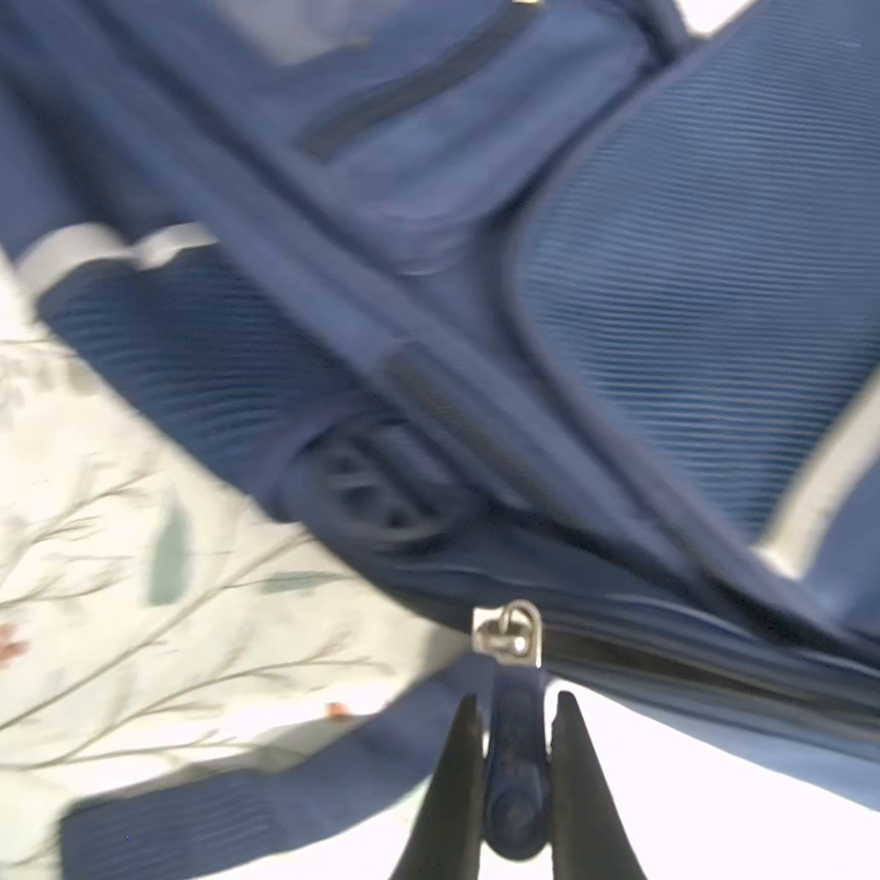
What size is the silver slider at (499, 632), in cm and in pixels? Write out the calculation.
True size ~ 1.3 cm
Edges: (471, 632), (542, 634)
Size in pixels = sqrt((542 - 471)**2 + (634 - 632)**2) = 71 px
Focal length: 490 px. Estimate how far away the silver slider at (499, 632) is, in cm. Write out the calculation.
Depth = focal length * true size / size in pixels = 490 * 1.3 / 71 = 9.0 cm
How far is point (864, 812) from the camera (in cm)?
16.9
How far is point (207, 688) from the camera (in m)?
0.153
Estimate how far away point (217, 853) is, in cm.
14.4
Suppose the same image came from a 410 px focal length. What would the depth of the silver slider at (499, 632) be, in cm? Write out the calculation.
Depth = focal length * true size / size in pixels = 410 * 1.3 / 71 = 7.5 cm
